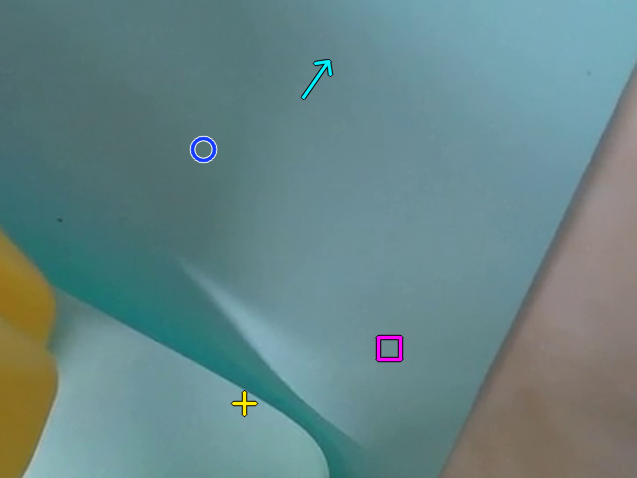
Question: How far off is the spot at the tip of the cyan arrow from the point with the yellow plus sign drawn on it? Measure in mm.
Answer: 48

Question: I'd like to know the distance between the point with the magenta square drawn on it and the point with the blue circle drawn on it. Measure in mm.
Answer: 38

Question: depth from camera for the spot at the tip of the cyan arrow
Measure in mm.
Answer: 93

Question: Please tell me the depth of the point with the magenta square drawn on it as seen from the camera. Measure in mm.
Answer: 91

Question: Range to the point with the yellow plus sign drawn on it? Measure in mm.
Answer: 97

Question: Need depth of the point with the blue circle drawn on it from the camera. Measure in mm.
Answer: 99

